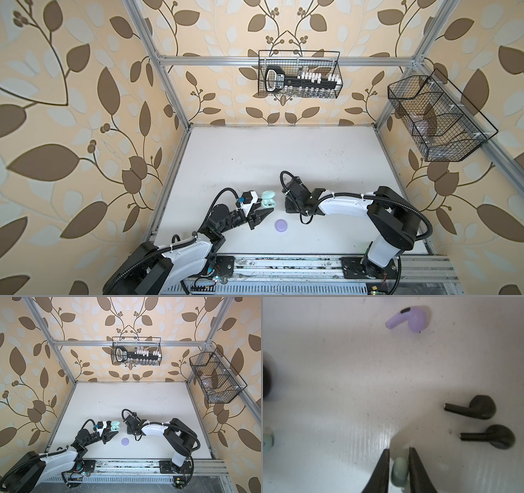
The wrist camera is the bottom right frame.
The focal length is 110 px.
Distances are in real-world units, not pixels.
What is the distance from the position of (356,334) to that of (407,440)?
10.1 centimetres

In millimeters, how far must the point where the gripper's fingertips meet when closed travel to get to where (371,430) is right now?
32

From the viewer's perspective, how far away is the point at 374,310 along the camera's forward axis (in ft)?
0.314

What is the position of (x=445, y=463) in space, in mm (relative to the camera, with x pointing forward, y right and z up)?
(92, 44, -54)

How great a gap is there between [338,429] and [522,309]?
17.4 centimetres

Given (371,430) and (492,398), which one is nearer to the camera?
(492,398)

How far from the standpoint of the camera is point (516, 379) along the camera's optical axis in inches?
2.88

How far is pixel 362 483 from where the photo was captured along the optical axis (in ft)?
0.370

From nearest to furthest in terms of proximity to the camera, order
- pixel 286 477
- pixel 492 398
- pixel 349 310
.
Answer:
1. pixel 492 398
2. pixel 349 310
3. pixel 286 477

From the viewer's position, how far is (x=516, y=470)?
0.078 metres

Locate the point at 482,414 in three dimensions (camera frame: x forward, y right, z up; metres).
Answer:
(0.072, 0.061, -0.013)

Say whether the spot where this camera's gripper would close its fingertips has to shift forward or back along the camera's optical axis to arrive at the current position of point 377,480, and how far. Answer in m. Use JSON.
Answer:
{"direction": "back", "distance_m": 0.033}

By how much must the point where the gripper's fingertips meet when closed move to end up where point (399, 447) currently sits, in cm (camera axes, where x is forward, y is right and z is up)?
(0.6, 0.1, 0.4)

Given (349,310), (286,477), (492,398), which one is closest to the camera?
(492,398)

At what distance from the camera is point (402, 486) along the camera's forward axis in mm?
89

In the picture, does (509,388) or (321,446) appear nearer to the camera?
(509,388)

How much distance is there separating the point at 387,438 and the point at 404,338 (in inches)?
3.31

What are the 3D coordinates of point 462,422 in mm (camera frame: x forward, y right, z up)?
(86, 55, -20)

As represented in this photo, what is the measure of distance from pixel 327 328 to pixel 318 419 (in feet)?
0.281

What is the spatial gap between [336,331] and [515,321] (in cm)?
14.5

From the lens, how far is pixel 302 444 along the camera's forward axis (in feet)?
0.416

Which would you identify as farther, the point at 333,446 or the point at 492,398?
the point at 333,446

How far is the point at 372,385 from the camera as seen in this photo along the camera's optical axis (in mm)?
101

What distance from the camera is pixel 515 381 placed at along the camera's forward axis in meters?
0.073

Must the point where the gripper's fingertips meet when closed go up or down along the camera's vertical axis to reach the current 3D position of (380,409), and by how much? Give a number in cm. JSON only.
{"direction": "up", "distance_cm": 3.6}

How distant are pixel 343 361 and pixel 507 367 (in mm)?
134

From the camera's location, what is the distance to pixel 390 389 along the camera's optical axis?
0.097m
